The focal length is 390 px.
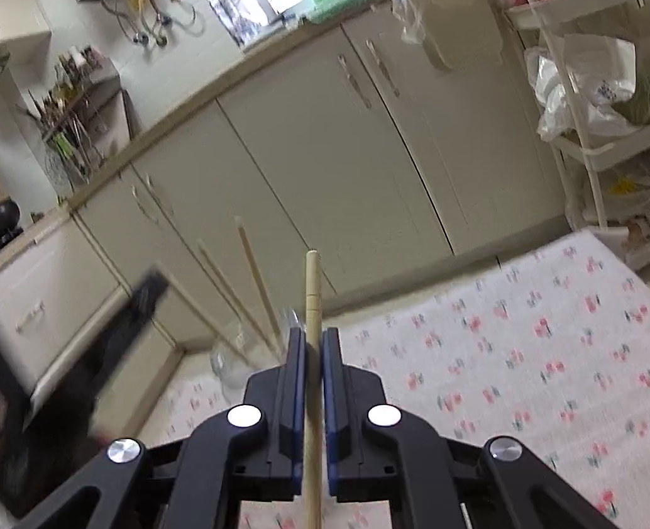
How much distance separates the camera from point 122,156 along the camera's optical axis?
1061mm

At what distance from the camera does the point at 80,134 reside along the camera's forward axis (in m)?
1.450

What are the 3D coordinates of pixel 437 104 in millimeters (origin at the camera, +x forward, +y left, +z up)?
(836, -269, 376)

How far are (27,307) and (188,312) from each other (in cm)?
61.0

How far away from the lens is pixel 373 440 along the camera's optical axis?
0.074 metres

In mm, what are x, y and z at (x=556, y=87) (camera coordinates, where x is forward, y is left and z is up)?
(574, -436, 325)

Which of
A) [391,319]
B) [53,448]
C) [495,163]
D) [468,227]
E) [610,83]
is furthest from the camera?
[468,227]

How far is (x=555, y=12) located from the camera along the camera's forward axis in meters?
0.458

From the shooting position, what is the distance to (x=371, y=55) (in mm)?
802

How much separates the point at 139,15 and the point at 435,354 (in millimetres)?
1724

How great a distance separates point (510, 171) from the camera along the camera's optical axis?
0.888 m

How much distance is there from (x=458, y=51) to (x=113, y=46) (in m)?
1.534

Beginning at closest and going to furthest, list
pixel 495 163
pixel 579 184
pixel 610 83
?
1. pixel 610 83
2. pixel 579 184
3. pixel 495 163

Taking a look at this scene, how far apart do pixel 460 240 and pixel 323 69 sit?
58.6 cm

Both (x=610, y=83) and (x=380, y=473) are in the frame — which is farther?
(x=610, y=83)

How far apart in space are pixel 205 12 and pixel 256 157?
0.836 metres

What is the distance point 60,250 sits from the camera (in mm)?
1130

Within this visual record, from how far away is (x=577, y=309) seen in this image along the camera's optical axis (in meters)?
0.264

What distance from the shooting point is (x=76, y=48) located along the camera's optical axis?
1300mm

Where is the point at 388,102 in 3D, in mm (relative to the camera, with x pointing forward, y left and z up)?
(860, -155, 384)

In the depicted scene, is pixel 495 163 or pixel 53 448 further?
pixel 495 163

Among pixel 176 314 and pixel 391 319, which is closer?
pixel 391 319

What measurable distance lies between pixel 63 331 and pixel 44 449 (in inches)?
48.32
